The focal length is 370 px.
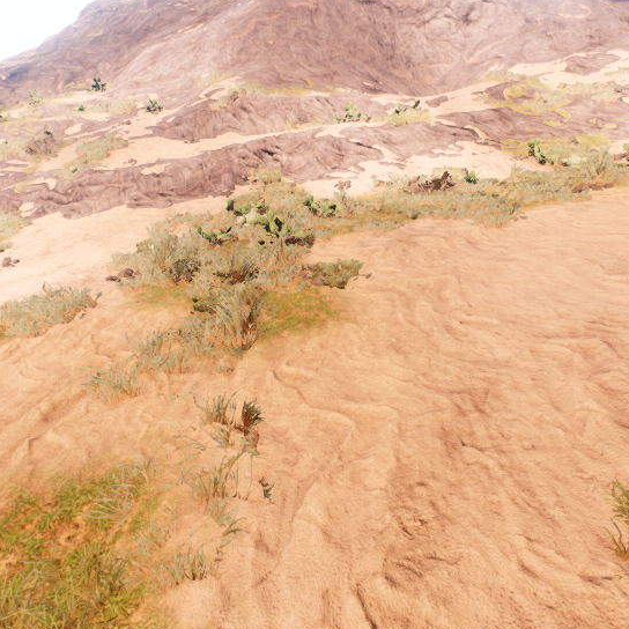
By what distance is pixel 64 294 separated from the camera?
452 centimetres

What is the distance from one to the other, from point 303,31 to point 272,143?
9.29 m

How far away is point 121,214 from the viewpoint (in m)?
9.18

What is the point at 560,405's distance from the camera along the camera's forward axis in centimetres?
188

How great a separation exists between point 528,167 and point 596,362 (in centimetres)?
858

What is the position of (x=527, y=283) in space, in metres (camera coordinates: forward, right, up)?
(3.15, 1.82, 0.27)

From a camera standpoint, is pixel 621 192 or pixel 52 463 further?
pixel 621 192

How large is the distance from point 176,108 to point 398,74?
9.82 metres

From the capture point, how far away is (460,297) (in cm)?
307

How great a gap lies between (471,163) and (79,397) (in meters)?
9.86

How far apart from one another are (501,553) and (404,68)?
19.6 m

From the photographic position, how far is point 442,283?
136 inches

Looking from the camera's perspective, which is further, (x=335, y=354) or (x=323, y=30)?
(x=323, y=30)

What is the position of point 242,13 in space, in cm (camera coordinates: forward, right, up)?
(1645, -338, 1409)

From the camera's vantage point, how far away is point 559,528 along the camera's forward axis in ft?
4.42

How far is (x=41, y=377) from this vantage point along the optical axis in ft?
9.17

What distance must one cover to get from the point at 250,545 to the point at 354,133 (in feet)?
35.3

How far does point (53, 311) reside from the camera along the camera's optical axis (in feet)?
12.6

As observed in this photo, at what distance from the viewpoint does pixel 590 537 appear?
4.29 feet

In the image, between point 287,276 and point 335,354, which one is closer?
point 335,354

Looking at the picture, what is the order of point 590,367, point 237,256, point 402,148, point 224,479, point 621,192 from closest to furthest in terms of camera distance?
point 224,479
point 590,367
point 237,256
point 621,192
point 402,148

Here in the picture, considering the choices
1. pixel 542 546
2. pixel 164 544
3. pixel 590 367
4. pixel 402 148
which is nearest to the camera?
pixel 542 546

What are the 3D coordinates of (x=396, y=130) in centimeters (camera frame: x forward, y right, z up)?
(1044, 237, 537)
